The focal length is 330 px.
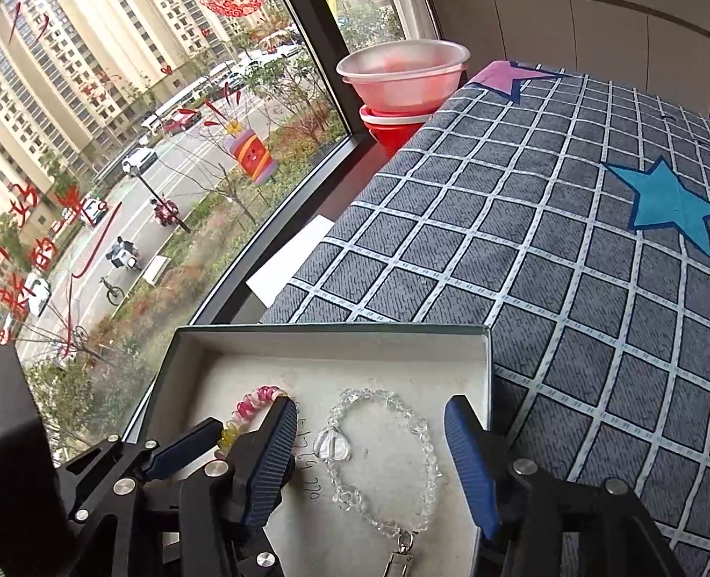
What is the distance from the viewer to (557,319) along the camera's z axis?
0.16 metres

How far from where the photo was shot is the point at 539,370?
149 mm

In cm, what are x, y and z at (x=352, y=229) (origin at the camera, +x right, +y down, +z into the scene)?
(-0.2, -4.6, 25.5)

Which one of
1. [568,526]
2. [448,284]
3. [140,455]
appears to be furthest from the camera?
[448,284]

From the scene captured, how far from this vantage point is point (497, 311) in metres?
0.18

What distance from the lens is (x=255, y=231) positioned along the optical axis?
3.183 feet

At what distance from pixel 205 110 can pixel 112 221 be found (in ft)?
1.20

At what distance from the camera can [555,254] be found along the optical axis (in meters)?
0.18

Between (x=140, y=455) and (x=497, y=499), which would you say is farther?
(x=140, y=455)

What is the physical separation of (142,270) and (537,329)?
2.751ft

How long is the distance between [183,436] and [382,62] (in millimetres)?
1176

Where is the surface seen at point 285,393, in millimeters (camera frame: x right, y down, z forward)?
(-42, 62, 188)

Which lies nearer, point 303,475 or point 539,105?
point 303,475

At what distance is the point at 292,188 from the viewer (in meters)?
1.04

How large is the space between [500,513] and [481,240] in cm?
18.2

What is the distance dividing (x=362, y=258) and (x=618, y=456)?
8.06 inches

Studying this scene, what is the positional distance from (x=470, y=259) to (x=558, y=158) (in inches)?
5.74

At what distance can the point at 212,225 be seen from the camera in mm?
843

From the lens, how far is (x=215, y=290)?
2.929 feet

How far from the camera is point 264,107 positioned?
84.7cm

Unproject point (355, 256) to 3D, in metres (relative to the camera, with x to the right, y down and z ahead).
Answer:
(0.000, -0.023, 0.240)

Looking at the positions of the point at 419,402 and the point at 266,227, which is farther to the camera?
the point at 266,227

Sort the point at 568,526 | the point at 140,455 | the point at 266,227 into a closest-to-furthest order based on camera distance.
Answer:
the point at 568,526, the point at 140,455, the point at 266,227
